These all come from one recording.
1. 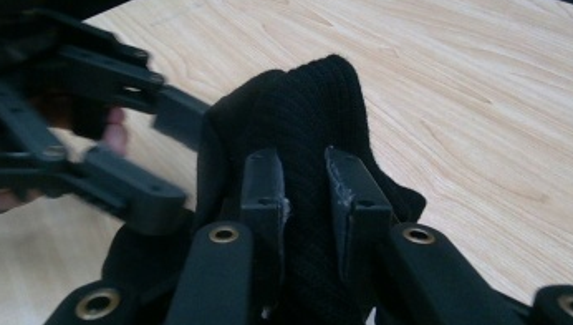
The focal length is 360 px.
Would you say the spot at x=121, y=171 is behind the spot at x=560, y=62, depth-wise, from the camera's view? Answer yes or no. no
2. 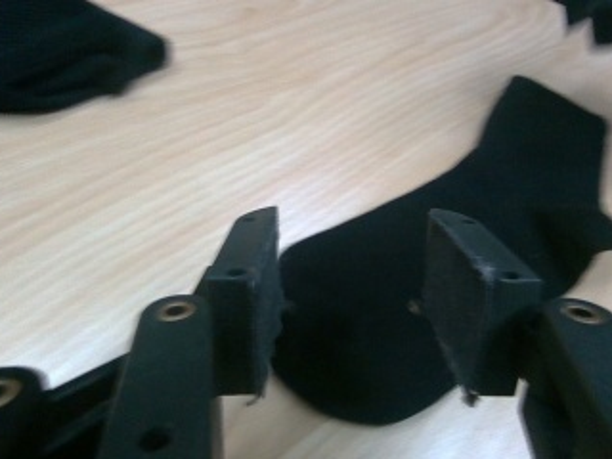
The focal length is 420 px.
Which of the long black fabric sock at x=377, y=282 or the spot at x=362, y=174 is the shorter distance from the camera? long black fabric sock at x=377, y=282
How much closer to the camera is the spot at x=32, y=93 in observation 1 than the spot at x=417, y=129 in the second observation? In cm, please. 7.9
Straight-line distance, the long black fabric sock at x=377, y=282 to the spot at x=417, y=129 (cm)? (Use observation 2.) 11.6
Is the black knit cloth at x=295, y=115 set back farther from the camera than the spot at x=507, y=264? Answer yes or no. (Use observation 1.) no
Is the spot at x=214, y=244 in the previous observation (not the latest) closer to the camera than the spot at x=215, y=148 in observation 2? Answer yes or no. yes
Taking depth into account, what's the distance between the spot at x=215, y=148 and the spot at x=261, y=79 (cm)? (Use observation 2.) 6.9
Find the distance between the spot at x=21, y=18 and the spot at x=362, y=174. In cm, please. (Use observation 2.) 19.0
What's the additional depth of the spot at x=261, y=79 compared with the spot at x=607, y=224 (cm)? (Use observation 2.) 6.5
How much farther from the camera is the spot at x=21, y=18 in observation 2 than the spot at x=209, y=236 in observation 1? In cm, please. 14.4
